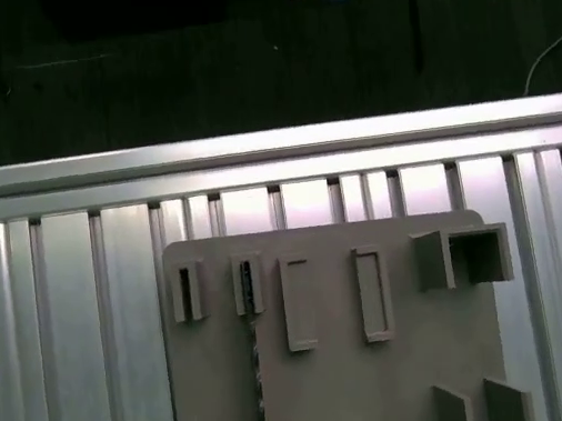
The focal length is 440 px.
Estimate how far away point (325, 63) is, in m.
1.102
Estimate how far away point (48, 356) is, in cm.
27.8
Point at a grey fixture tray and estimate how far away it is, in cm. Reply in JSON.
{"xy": [372, 321], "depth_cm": 26.7}
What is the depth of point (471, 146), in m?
0.290
